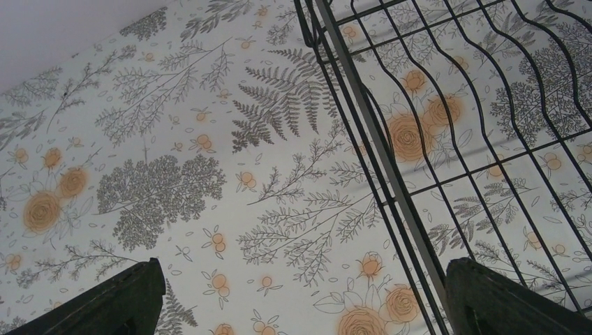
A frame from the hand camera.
Question for the scene: gripper goes 50 centimetres ahead in its facing direction — is the white cloth at (174, 105) still beyond it? Yes or no?
No
does the gripper need to shift left to line up with the white cloth at (174, 105)
Yes or no?
Yes
